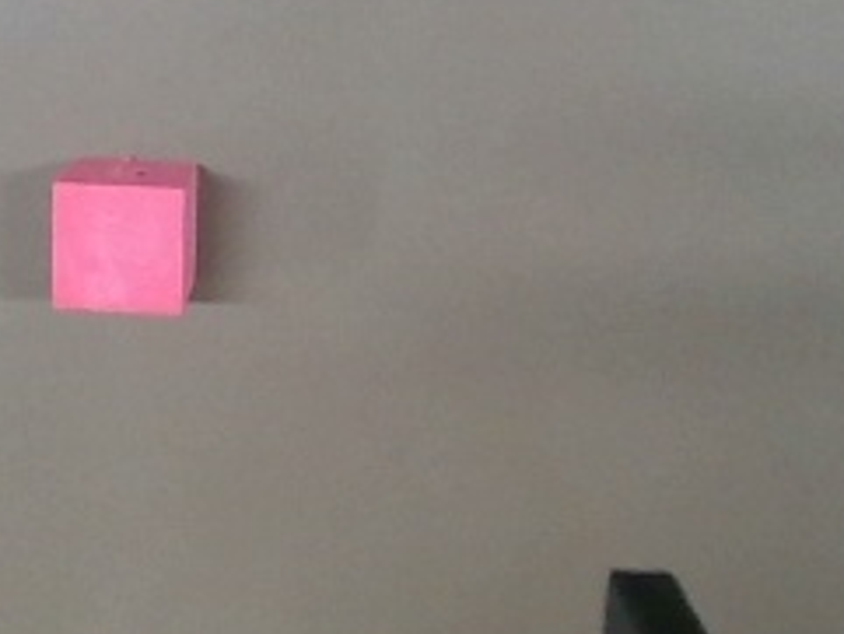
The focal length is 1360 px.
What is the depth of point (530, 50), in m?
0.649
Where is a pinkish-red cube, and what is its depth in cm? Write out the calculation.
Position in the image: (120, 208)
Edges: (54, 236), (194, 236)
Apparent size = 194 − 54 = 140 px
Physical size ≈ 6.4 cm
Distance from the camera = focal length × physical size ÷ apparent size = 1360 × 6.4 ÷ 140 = 62.2 cm
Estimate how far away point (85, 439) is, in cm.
68.5
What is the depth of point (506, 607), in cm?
69.3
